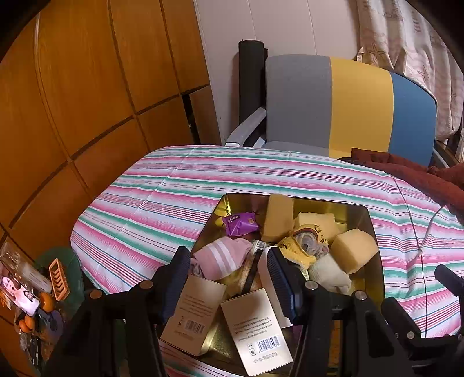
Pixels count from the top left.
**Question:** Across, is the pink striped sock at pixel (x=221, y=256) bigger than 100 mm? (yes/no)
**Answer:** No.

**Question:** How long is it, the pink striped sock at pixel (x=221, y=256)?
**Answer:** 82 mm.

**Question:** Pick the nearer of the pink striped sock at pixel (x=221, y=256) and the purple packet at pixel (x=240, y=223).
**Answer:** The pink striped sock.

